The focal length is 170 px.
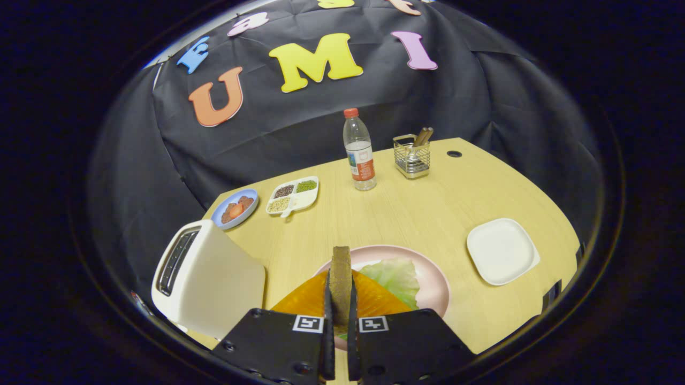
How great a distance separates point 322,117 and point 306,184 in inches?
14.17

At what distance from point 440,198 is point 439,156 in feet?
0.885

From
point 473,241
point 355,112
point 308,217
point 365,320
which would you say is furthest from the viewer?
point 308,217

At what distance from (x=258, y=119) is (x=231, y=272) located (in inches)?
27.48

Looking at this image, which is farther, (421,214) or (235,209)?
(235,209)

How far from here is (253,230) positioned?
0.411 meters

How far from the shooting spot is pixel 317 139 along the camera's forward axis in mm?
707

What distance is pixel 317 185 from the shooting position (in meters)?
0.506

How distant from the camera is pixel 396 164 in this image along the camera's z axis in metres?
0.499

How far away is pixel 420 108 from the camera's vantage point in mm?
660

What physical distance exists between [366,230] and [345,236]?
0.146 feet

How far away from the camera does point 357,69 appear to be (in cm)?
53.5

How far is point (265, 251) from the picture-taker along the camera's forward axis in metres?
0.338

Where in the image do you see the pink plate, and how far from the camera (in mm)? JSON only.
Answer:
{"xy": [436, 283], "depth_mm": 188}

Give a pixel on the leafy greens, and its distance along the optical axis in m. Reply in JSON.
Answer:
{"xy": [396, 278], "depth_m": 0.211}

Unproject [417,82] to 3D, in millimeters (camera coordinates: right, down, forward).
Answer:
(321, -601, 570)

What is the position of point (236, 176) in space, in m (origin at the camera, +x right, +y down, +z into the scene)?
(-0.550, -0.112, 0.725)

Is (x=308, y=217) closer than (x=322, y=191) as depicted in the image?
Yes

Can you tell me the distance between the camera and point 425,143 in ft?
1.212
